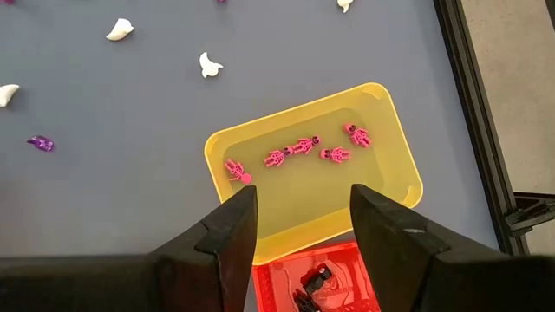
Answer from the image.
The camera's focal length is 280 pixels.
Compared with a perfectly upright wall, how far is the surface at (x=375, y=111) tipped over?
2°
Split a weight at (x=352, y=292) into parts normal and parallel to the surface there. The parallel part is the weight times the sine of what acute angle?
0°
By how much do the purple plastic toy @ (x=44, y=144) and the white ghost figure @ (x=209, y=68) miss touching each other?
7 inches
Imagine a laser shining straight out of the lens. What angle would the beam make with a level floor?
84°
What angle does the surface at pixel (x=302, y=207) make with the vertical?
90°
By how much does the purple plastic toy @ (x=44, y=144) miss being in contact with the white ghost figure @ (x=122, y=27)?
5 inches
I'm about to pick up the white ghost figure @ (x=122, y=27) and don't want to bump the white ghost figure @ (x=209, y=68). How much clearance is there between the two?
3 inches
